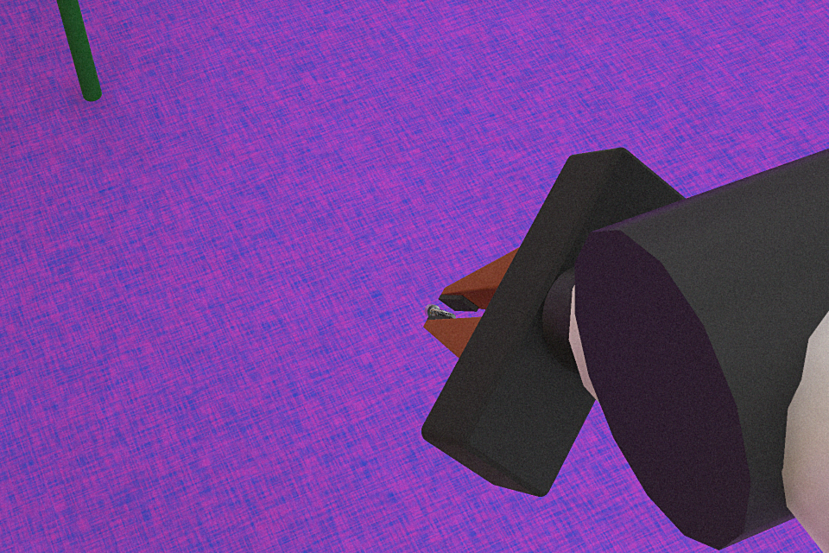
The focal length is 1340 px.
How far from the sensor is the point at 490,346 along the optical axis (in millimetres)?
490

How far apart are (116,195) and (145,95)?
0.193 meters

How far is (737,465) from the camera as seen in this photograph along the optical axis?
1.120 ft

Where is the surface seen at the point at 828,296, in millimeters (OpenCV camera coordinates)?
(106, 5, 341)

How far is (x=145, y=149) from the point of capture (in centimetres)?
190.8

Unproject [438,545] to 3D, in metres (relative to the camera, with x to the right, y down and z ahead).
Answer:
(0.028, 0.312, 1.548)

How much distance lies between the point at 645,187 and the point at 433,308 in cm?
12.9

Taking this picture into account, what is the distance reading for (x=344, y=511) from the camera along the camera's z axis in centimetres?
157.2

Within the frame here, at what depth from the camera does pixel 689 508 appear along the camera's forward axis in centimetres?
38.0

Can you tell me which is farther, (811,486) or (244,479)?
(244,479)

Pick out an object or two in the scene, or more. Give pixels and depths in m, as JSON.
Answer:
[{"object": "bolt", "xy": [436, 311], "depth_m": 0.590}]

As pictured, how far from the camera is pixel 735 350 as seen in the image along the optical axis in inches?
13.11

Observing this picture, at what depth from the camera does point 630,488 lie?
62.71 inches

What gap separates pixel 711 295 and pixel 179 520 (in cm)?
130.6

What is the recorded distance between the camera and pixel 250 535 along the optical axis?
155.4 cm

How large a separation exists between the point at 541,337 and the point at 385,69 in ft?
5.127

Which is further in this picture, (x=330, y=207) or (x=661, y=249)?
(x=330, y=207)

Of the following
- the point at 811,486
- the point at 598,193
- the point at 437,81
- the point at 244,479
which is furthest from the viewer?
the point at 437,81
